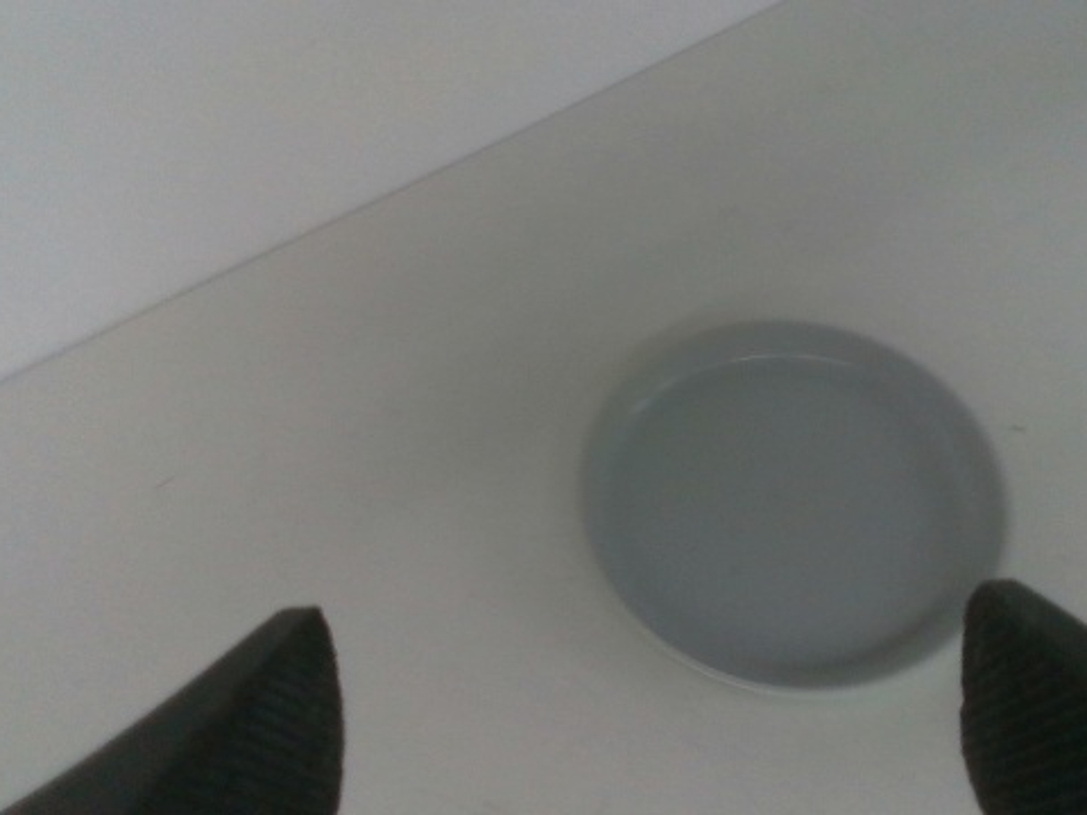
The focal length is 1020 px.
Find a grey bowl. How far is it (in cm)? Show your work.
Position in the image: (796, 496)
Endpoints: (585, 504), (1002, 504)
Size in the image = 1002 − 585 = 417 px
Actual size ≈ 19.8 cm
Distance = focal length × actual size ÷ size in the image = 1020 × 19.8 ÷ 417 = 48.4 cm
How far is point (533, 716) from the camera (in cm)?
42.5
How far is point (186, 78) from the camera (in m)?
0.496
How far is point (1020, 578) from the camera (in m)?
0.467
